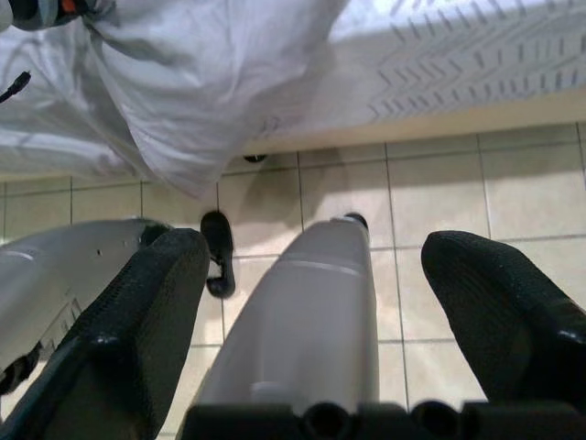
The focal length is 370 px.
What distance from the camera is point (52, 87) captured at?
1.252 ft

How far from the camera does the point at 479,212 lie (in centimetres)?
69.5

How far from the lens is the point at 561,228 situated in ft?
2.214

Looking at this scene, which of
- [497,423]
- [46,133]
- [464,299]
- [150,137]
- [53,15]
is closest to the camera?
[497,423]

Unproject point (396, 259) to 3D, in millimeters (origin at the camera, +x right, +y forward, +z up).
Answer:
(200, 706, -82)

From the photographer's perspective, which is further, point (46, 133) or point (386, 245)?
point (386, 245)

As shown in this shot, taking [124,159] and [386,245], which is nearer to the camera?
[124,159]

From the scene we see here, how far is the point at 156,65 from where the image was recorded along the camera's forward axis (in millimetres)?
328

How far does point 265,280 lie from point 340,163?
21.33 inches

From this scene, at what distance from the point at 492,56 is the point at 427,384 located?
1.836ft

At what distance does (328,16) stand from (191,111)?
0.151 m

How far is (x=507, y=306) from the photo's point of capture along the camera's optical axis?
0.223 feet

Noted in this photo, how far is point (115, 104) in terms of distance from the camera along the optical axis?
0.373 meters

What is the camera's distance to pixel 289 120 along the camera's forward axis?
0.472 m

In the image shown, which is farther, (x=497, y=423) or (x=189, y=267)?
(x=189, y=267)

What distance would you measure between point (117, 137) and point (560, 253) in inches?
29.69

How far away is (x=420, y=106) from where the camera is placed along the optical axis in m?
0.489

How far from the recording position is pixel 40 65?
36.5cm

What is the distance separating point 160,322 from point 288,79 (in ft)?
1.062

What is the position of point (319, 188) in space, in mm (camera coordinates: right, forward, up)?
(55, 730, 55)

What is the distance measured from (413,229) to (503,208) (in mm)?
169

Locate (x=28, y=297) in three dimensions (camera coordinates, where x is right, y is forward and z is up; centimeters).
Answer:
(-18.3, 26.0, -5.6)

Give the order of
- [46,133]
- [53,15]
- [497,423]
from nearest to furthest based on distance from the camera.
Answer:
[497,423], [53,15], [46,133]
